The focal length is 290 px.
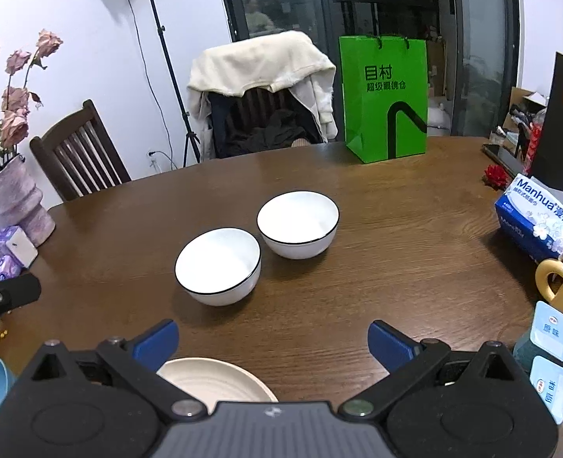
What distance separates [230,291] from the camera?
1.087 feet

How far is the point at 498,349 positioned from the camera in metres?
0.068

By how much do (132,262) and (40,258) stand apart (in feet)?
1.134

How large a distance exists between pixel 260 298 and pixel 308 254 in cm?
8.8

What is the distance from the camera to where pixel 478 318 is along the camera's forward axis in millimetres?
307

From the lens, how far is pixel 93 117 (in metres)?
1.006

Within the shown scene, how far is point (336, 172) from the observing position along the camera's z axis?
0.605 meters

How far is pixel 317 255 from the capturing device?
1.419 feet

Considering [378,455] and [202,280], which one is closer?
[378,455]

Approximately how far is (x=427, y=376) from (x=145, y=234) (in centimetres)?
57.0

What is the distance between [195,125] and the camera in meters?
1.727

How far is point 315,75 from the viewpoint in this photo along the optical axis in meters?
1.236

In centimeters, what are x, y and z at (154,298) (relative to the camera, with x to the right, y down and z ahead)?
(-19.6, 10.5, 41.1)

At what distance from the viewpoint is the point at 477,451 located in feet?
0.106

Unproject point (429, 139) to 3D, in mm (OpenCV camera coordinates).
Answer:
(400, -248, 691)

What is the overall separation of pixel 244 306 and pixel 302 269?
0.100 metres

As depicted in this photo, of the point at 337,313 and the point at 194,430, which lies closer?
the point at 194,430

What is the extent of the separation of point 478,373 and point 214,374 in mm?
285

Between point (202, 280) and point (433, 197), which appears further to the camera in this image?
point (433, 197)

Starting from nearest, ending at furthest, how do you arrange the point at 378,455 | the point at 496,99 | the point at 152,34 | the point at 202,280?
the point at 378,455 → the point at 202,280 → the point at 152,34 → the point at 496,99

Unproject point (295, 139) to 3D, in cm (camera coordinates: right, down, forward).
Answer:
(6.8, -42.8, 134.8)

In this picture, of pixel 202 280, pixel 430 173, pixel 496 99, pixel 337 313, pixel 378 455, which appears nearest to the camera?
pixel 378 455

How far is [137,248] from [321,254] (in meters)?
0.345
